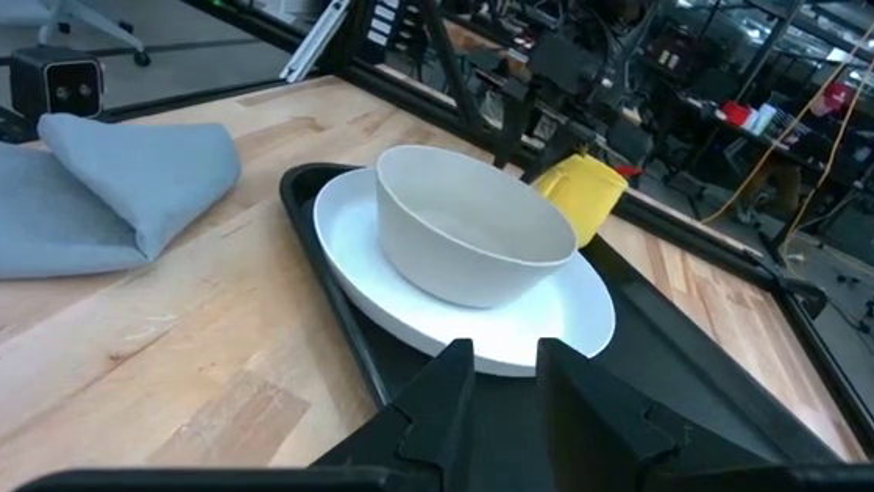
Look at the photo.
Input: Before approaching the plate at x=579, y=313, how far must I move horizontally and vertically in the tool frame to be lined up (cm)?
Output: 8.2 centimetres right, 12.4 centimetres down
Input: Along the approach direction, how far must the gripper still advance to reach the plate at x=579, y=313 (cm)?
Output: Approximately 29.6 centimetres
